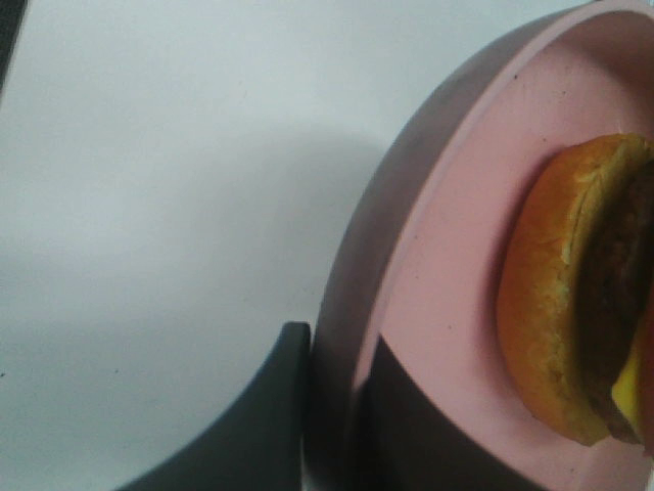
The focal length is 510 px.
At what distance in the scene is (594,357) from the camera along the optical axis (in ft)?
0.42

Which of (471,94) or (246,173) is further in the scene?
(246,173)

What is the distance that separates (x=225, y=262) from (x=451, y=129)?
17.9cm

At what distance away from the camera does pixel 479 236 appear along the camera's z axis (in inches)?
5.61

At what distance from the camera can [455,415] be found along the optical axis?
0.474 feet

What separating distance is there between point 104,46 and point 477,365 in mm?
181

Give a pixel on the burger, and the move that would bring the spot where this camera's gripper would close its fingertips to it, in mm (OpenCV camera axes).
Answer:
[572, 298], offset (63, -13, 11)

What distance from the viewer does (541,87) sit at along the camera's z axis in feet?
0.45

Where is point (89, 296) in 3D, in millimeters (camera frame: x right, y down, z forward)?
(-99, 29, 214)

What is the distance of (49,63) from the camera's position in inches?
7.65

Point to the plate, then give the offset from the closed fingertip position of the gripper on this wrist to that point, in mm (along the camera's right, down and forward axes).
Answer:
(438, 286), offset (29, -15, 14)

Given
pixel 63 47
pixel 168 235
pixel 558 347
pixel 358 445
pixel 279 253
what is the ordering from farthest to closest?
pixel 279 253 → pixel 168 235 → pixel 63 47 → pixel 558 347 → pixel 358 445

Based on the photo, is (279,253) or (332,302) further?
(279,253)

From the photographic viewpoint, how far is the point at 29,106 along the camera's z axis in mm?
192

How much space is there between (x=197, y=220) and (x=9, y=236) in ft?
0.24

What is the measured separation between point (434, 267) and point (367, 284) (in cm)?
5.0

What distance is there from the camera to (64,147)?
0.20m

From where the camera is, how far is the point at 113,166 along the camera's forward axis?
0.21 m

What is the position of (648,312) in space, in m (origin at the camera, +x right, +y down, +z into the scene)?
(0.074, 0.020, 0.119)
